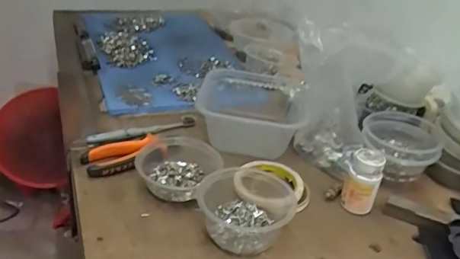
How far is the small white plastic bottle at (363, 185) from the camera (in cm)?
62.6
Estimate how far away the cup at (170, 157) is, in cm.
63.7
